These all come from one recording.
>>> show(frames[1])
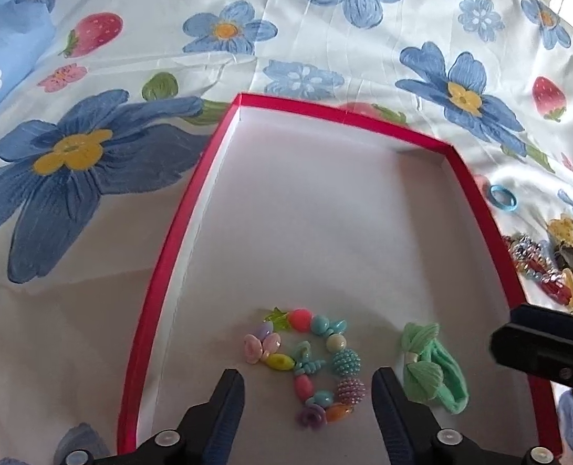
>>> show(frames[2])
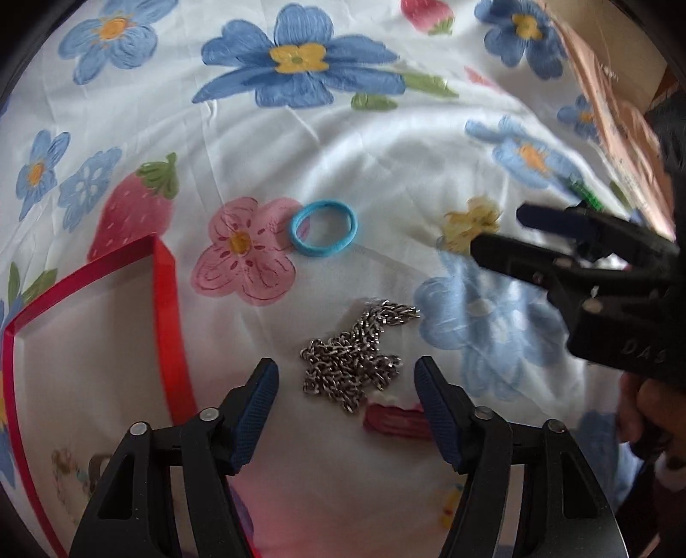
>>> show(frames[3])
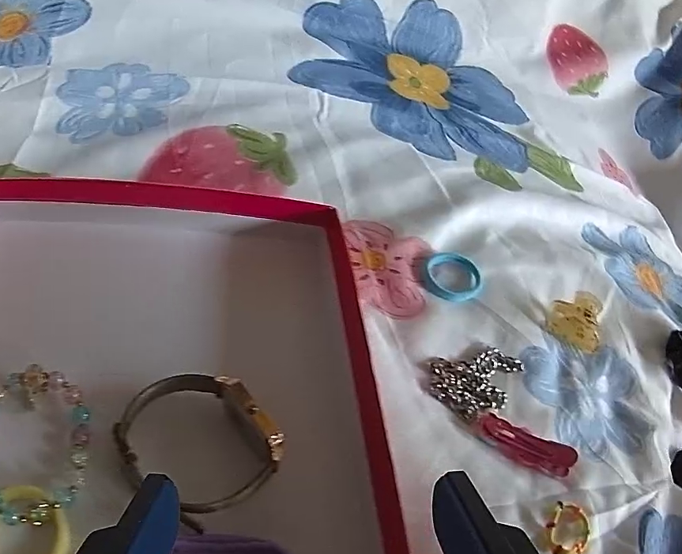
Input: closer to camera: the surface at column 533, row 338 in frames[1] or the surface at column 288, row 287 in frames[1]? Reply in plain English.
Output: Weighing the surface at column 533, row 338 in frames[1] against the surface at column 288, row 287 in frames[1] for camera distance, the nearer is the surface at column 533, row 338 in frames[1].
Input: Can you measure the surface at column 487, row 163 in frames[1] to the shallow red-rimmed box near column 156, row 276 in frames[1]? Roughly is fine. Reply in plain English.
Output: The estimated distance from the shallow red-rimmed box near column 156, row 276 in frames[1] to the surface at column 487, row 163 in frames[1] is 0.40 meters.
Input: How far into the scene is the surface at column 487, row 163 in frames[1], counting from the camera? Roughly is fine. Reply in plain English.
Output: The surface at column 487, row 163 in frames[1] lies at roughly 0.36 meters from the camera.
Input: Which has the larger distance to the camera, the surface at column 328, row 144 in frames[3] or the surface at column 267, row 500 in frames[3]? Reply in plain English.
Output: Of the surface at column 328, row 144 in frames[3] and the surface at column 267, row 500 in frames[3], the camera is farther from the surface at column 328, row 144 in frames[3].
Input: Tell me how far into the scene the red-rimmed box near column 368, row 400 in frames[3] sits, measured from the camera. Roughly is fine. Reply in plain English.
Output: The range from the camera to the red-rimmed box near column 368, row 400 in frames[3] is 0.20 meters.
